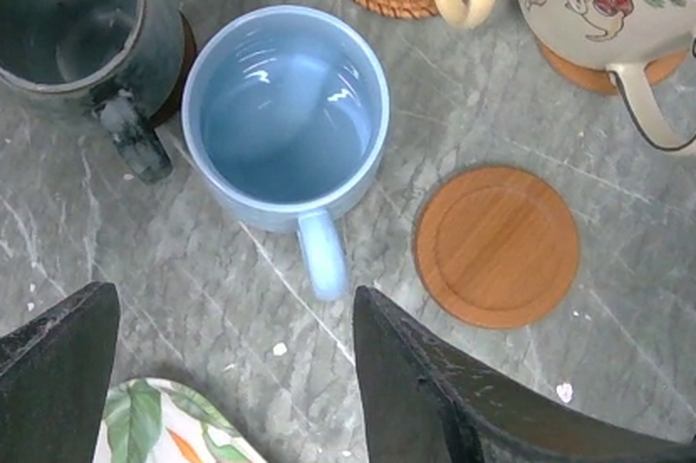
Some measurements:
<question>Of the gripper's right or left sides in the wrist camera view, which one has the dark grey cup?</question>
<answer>left</answer>
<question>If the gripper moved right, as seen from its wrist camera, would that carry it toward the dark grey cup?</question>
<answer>no</answer>
